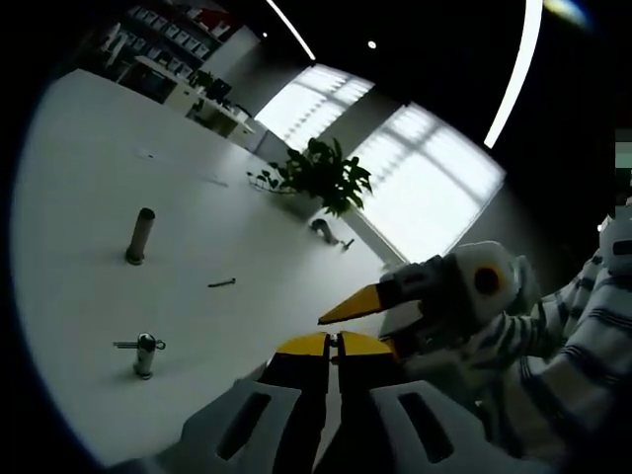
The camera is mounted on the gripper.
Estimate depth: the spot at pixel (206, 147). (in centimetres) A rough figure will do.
~62 centimetres
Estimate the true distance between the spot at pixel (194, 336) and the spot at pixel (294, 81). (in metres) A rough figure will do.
~4.64 metres
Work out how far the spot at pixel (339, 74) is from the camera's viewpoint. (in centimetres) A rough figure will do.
~295 centimetres
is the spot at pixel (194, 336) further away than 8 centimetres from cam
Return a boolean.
true
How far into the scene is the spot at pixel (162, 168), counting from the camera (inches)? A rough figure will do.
~12 inches
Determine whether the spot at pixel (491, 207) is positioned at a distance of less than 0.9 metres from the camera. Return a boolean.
false
